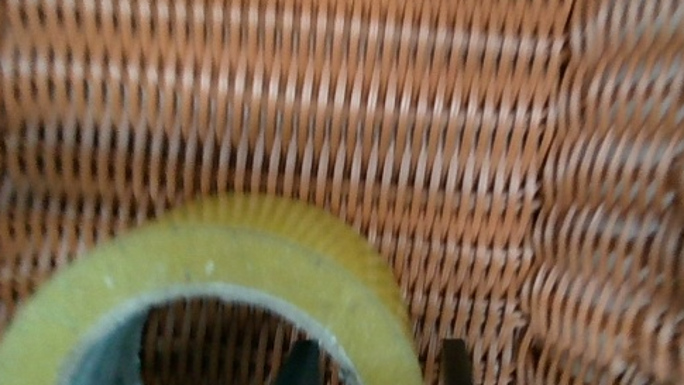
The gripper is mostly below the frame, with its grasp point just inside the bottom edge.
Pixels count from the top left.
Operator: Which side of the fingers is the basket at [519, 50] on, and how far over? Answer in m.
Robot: Right 0.04 metres
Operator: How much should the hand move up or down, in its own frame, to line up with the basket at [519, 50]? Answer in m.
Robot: Up 0.10 metres
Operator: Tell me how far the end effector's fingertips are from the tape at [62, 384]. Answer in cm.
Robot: 8 centimetres
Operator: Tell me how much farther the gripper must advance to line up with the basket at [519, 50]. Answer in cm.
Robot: 2 centimetres
